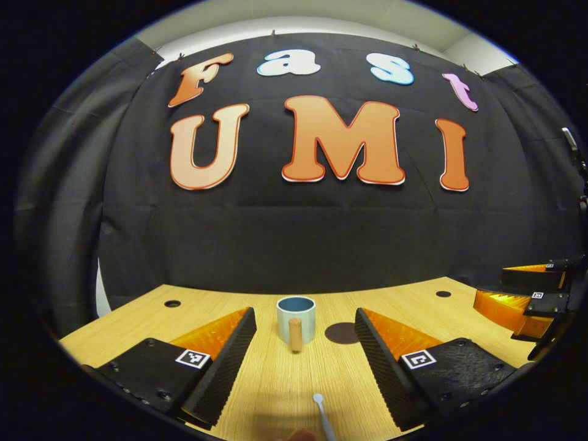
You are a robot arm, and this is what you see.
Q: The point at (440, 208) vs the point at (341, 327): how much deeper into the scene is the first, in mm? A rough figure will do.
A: 129
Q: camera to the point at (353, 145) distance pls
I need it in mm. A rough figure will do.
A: 520
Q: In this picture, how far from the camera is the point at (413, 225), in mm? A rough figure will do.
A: 548
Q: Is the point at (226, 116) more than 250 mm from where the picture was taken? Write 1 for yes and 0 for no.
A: 1
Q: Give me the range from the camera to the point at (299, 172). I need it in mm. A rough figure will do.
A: 532
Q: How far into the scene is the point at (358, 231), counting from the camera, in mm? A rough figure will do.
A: 556
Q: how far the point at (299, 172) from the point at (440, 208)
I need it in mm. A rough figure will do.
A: 476
